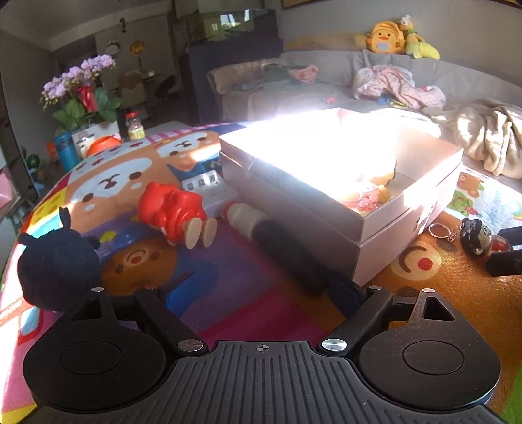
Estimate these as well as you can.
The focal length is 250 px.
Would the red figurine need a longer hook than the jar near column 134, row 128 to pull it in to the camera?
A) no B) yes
A
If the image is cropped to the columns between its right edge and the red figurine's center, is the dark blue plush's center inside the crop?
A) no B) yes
A
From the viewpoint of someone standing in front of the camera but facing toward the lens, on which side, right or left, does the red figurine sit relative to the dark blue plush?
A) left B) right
A
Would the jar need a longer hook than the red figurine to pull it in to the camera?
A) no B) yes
B
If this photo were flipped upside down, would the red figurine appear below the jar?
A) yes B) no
B
